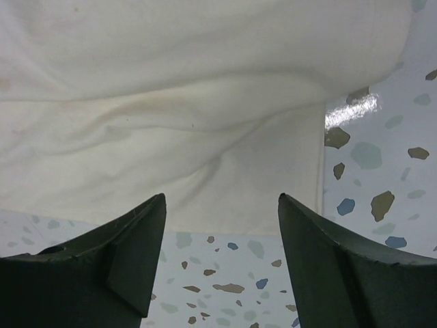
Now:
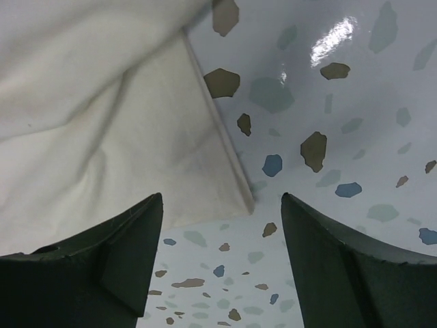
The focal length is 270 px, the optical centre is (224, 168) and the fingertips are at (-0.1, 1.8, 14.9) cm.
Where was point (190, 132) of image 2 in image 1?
[296, 164]
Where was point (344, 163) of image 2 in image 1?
[400, 220]
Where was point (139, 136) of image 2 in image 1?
[256, 156]
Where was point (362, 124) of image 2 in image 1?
[424, 195]
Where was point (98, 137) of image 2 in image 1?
[227, 148]
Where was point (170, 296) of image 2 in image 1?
[205, 295]
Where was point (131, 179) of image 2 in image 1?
[230, 185]
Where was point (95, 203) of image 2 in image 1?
[193, 196]
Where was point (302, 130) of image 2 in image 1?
[379, 187]
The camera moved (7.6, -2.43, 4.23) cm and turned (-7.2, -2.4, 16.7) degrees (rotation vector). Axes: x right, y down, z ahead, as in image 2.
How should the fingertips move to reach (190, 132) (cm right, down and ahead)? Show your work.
In image 1: (296, 164)
Lens distortion: small
Without the rotation = (296, 164) rotated by (7.2, 2.4, -16.7) degrees = (300, 107)
Shift in x = 300 - 190 = 110 px
Pixels from centre = 300 - 224 = 76 px
Depth = (focal length * move right - pixels from centre * move ahead) / shift = (270 * 7.6 - 76 * 4.23) / 110 = (2052 - 321.48) / 110 = 1730.52 / 110 = 15.7 cm
Right of the camera = (x - centre x) * depth / focal length = (190 - 224) * 15.7 / 270 = -2.0 cm
Down from the camera = (y - centre y) * depth / focal length = (132 - 168) * 15.7 / 270 = -2.1 cm
From the fingertips = (right, down, depth) - fingertips = (-2.0, -2.1, 15.7) - (-0.1, 1.8, 14.9) = (-1.9, -3.9, 0.8) cm
Would the fingertips close on that exact spot? no
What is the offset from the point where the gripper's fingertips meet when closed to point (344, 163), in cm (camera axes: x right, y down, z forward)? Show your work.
In image 1: (400, 220)
Lens distortion: small
Without the rotation = (400, 220) rotated by (7.2, 2.4, -16.7) degrees = (418, 132)
Shift in x = 418 - 344 = 74 px
Pixels from centre = 418 - 224 = 194 px
Depth = (focal length * move right - pixels from centre * move ahead) / shift = (270 * 7.6 - 194 * 4.23) / 74 = (2052 - 820.62) / 74 = 1231.38 / 74 = 16.6 cm
Right of the camera = (x - centre x) * depth / focal length = (344 - 224) * 16.6 / 270 = 7.4 cm
Down from the camera = (y - centre y) * depth / focal length = (163 - 168) * 16.6 / 270 = -0.3 cm
From the fingertips = (right, down, depth) - fingertips = (7.4, -0.3, 16.6) - (-0.1, 1.8, 14.9) = (7.5, -2.1, 1.7) cm
Would the fingertips close on that exact spot? no
